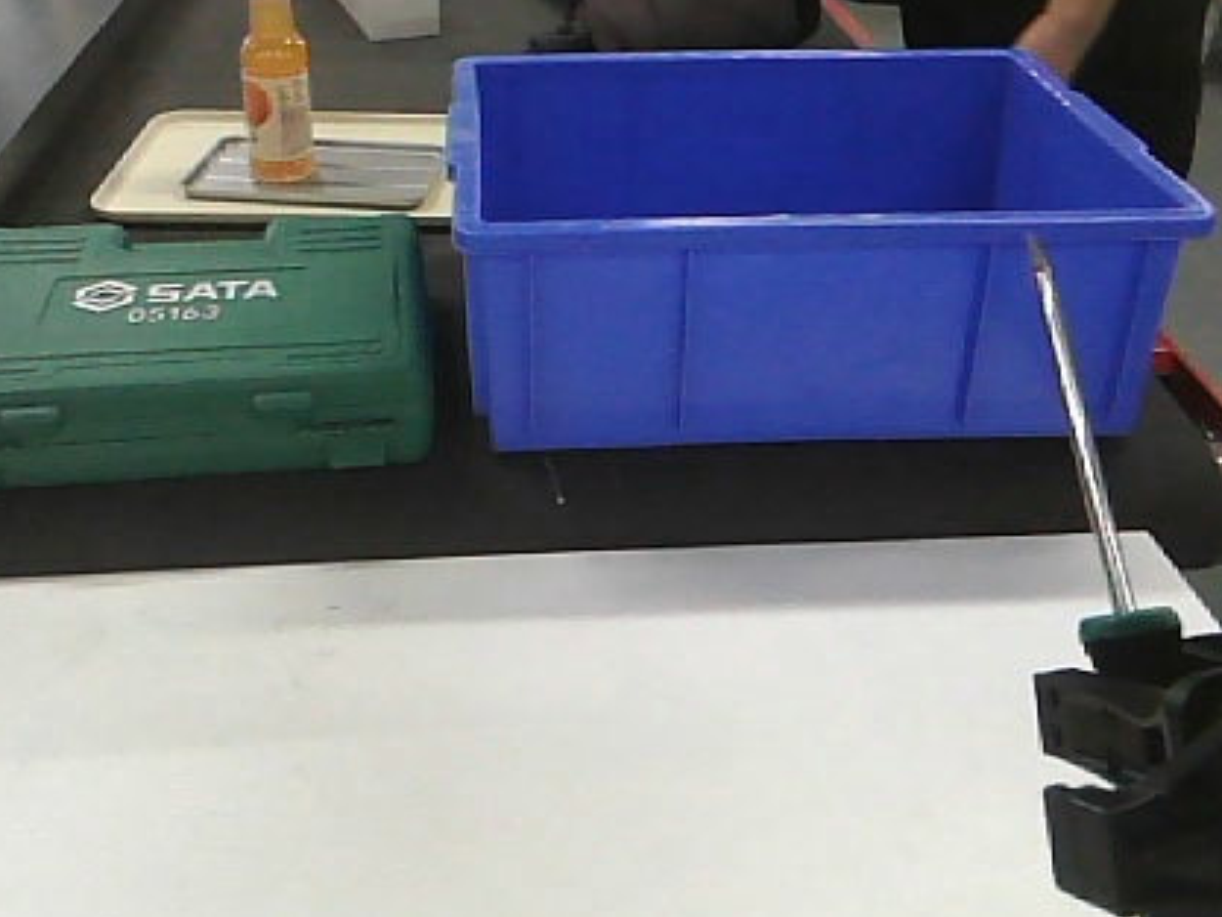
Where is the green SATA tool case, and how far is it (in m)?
(48, 353), 0.953 m
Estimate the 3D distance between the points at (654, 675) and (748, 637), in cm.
6.8
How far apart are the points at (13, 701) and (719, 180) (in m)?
0.697
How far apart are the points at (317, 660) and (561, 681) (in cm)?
14.4
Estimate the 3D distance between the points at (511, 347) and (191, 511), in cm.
23.4
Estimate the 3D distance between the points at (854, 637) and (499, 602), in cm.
21.8
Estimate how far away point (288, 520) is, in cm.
93.5
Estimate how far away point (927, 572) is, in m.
0.926
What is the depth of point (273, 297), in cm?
101.8
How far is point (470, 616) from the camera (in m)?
0.885
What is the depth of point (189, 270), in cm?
104.8
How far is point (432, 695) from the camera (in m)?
0.824
